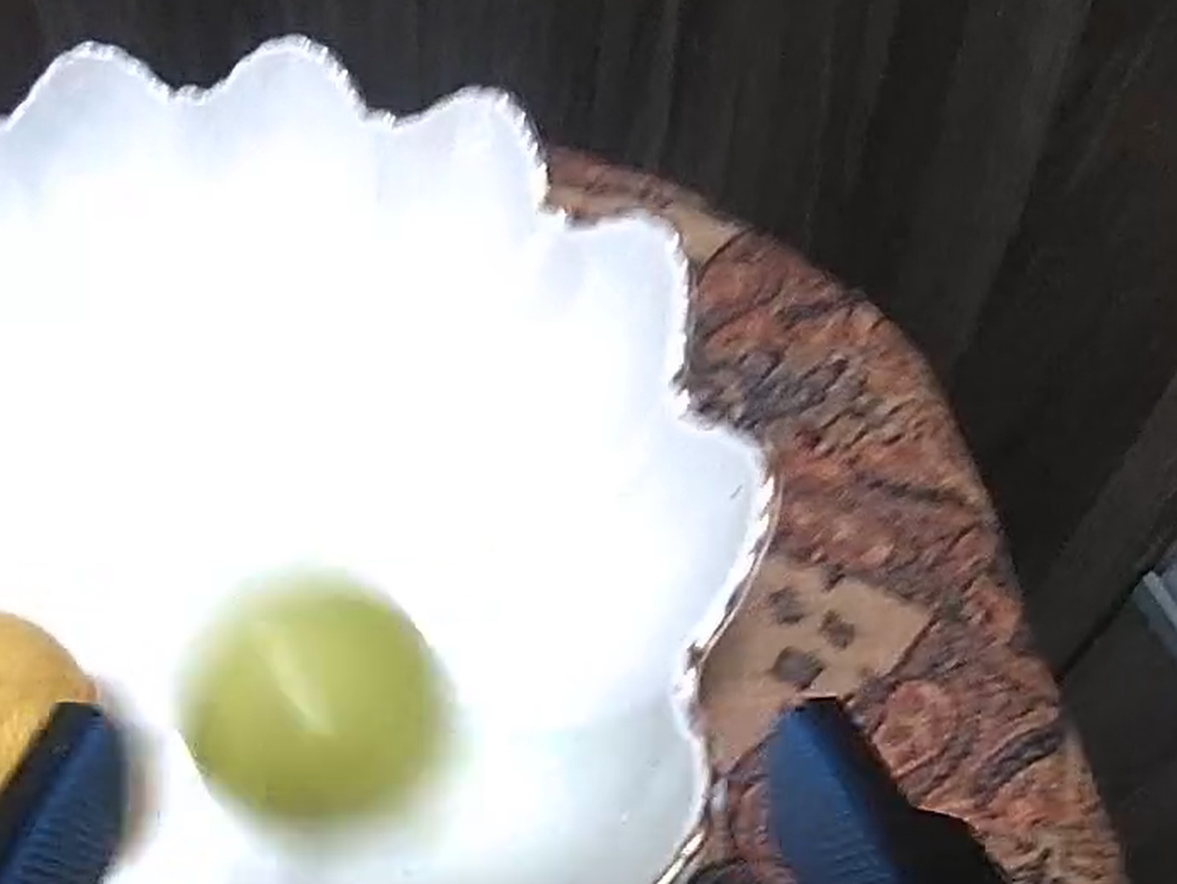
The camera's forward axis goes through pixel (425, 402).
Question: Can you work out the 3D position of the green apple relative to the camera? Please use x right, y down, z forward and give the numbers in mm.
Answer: (-24, 49, 181)

